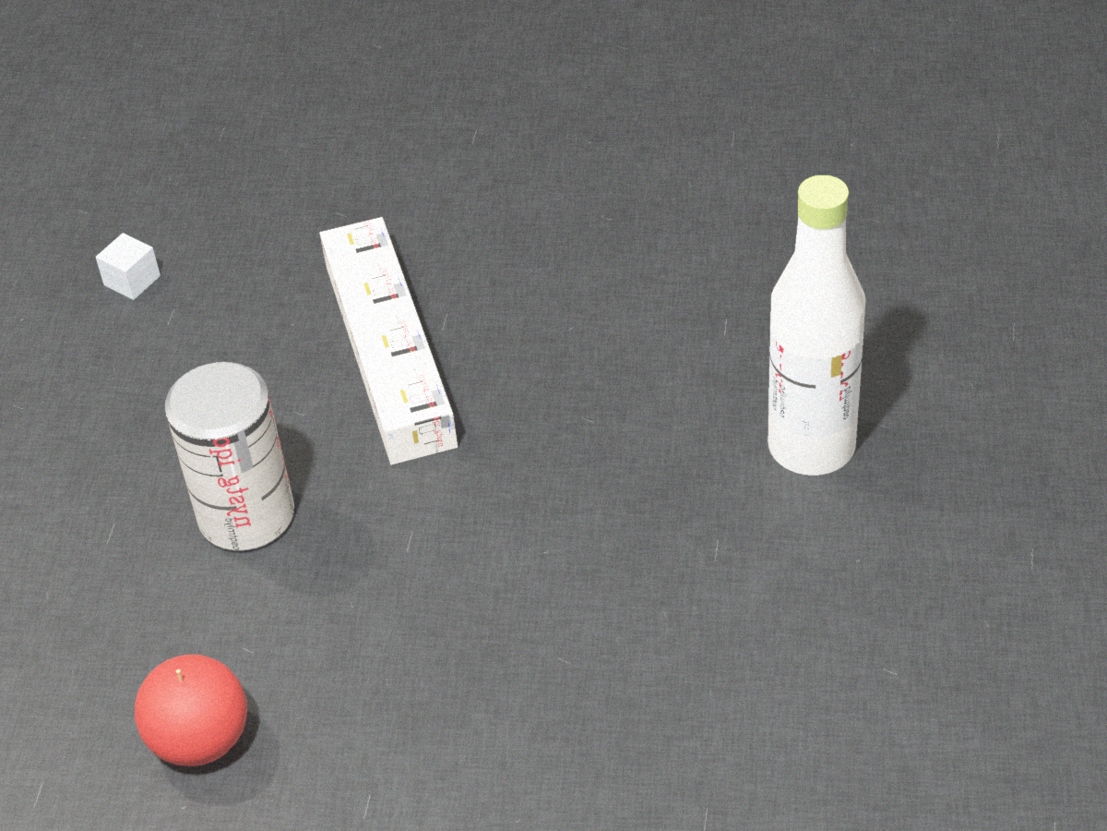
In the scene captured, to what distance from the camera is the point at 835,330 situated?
4.464ft

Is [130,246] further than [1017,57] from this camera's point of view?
No

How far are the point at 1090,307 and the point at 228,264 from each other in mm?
639

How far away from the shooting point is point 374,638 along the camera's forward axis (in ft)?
4.57

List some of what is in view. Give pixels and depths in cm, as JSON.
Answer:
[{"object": "can", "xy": [231, 455], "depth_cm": 137.3}, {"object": "bottle", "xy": [816, 339], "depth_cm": 136.5}]

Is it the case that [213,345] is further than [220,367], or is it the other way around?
[213,345]

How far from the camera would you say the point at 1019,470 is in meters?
1.46

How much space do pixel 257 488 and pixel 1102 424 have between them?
0.57 m

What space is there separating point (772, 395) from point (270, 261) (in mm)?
424

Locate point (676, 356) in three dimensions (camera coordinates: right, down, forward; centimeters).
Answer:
(8.8, -4.2, 154.4)

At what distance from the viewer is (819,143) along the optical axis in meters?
1.69

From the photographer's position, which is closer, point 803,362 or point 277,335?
point 803,362

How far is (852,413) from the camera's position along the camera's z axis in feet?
4.71

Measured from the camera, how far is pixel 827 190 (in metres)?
1.31

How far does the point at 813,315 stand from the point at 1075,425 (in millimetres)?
241

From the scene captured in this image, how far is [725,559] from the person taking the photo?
55.92 inches

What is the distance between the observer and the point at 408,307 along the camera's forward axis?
154.2 centimetres

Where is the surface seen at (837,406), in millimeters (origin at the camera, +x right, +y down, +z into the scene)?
(186, -6, 1416)
